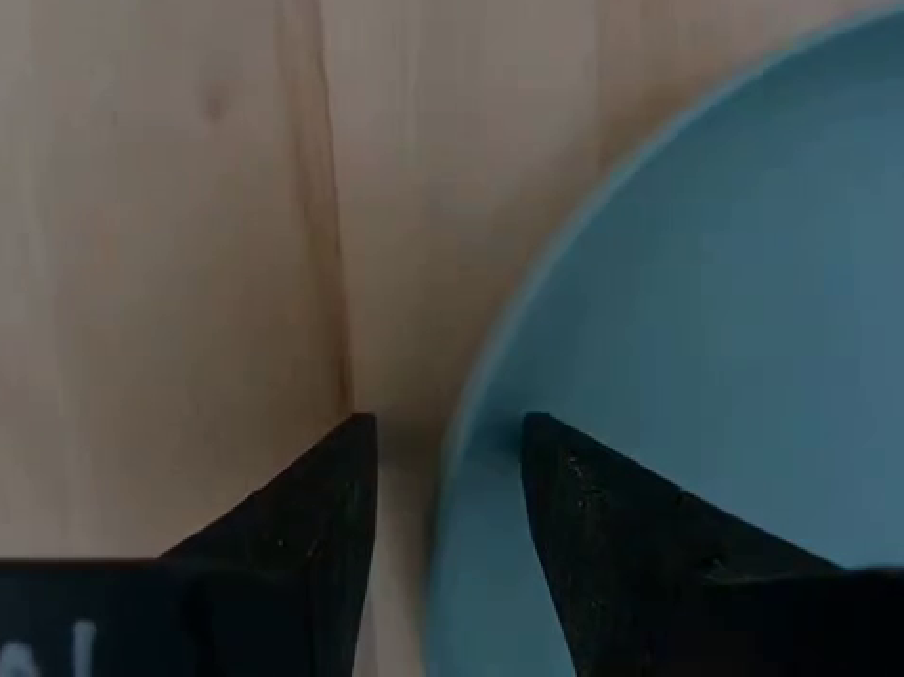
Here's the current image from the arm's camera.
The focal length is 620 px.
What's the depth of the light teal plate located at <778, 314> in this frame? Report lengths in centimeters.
11.7
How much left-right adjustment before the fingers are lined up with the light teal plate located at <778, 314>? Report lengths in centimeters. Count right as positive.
6.2
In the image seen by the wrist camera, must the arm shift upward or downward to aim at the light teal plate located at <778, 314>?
up
